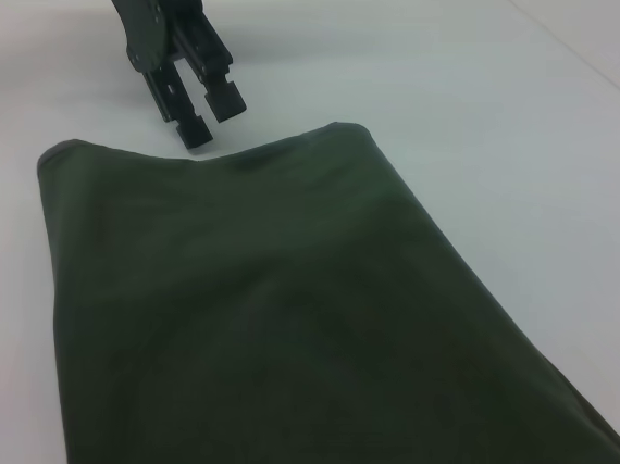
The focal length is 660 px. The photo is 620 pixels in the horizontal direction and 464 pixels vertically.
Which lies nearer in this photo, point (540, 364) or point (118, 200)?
point (540, 364)

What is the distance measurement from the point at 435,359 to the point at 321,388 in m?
0.058

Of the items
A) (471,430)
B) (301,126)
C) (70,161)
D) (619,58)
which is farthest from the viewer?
(619,58)

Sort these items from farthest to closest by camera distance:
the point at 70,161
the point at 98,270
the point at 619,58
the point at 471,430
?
the point at 619,58
the point at 70,161
the point at 98,270
the point at 471,430

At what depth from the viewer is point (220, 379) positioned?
302 millimetres

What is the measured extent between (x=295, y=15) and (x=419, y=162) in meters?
0.286

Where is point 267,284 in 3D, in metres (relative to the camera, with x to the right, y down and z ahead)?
(-0.023, 0.028, 0.352)

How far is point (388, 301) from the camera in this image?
34.7 cm

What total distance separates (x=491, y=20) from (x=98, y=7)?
39.8 centimetres

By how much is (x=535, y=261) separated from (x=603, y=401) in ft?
0.327

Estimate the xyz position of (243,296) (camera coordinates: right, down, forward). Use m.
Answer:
(-0.035, 0.034, 0.344)

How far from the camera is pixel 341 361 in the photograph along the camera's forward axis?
31.4cm

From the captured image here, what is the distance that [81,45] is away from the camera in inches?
23.54

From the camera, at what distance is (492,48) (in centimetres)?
62.9

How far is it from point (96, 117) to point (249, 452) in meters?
0.320

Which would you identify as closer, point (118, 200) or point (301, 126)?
point (118, 200)

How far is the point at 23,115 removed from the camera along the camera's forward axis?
1.635ft

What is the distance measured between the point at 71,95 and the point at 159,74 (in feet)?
0.380

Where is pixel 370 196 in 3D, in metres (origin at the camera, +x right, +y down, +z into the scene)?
(0.039, -0.023, 0.420)

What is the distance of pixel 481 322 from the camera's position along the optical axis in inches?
13.32

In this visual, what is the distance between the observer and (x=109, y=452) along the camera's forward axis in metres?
0.270

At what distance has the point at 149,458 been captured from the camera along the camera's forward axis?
26.9cm

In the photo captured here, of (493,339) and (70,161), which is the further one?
(70,161)
